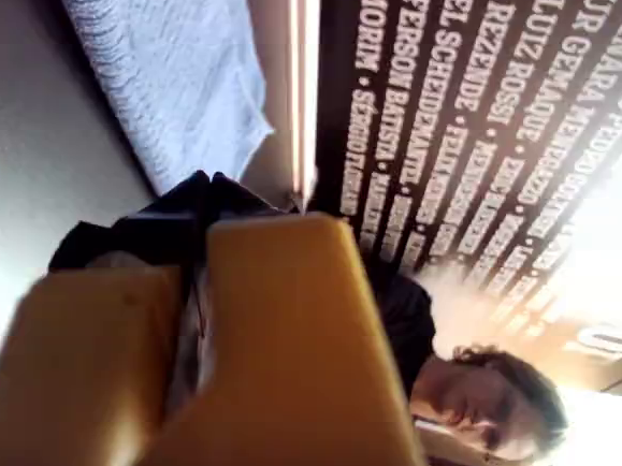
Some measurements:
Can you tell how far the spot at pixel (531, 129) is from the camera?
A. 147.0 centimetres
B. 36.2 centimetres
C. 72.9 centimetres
C.
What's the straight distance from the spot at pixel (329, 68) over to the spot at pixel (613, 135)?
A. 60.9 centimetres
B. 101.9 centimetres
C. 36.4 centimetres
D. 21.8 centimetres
C.
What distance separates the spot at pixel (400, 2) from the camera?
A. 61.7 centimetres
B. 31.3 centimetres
A.
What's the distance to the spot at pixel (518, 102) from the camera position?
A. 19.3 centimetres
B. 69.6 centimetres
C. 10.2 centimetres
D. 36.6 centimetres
B.
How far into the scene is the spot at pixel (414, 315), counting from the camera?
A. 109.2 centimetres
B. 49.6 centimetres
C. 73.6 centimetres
A.
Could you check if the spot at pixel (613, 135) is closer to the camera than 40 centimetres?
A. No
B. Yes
A.
